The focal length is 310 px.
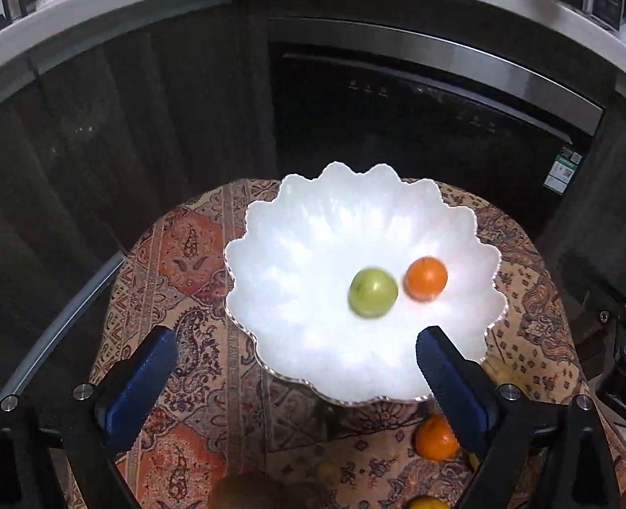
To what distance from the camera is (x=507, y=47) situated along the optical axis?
289mm

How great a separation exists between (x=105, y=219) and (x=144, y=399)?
0.418 meters

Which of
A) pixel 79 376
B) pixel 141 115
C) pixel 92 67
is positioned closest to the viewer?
pixel 92 67

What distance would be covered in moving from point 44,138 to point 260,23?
1.383ft

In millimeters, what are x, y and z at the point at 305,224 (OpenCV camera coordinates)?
(-9, -37, 366)

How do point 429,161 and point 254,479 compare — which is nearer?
point 254,479

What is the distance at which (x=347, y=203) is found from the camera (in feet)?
1.242

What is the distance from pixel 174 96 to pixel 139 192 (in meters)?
0.167

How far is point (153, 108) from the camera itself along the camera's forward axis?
378mm

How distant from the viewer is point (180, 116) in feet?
1.424

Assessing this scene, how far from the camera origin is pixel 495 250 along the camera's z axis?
28.8cm

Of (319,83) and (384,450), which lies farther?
(319,83)

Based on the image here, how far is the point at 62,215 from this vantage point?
30.9cm

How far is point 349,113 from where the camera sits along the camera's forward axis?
1.688ft

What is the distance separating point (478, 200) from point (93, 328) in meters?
0.684

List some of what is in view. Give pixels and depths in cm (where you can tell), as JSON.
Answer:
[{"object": "kiwi", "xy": [250, 501]}, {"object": "white scalloped bowl", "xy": [300, 254], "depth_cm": 35.4}, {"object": "green round fruit", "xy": [373, 292], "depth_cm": 29.5}]

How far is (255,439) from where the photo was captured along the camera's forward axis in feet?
0.780

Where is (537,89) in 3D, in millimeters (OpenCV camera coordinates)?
(334, -234, 305)
